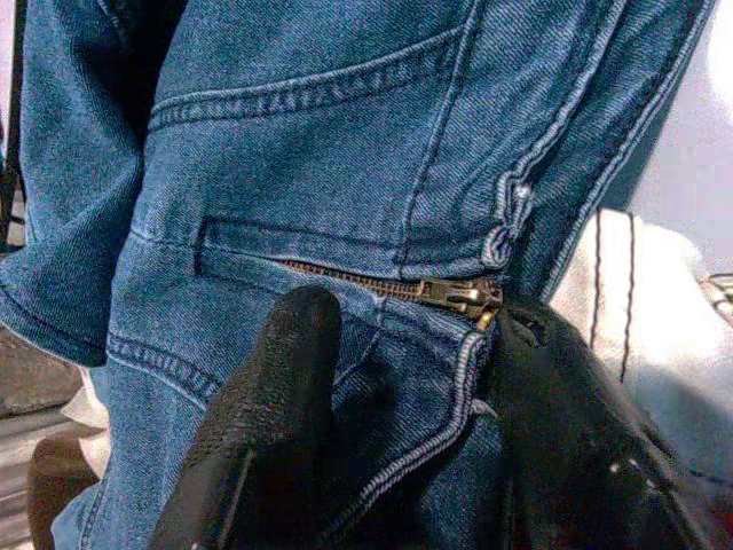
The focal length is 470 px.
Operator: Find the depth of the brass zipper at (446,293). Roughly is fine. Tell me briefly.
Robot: Approximately 0.10 m.
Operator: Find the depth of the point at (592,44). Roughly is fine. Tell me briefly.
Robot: Approximately 0.09 m.
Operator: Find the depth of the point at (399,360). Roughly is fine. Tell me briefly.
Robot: Approximately 0.10 m.
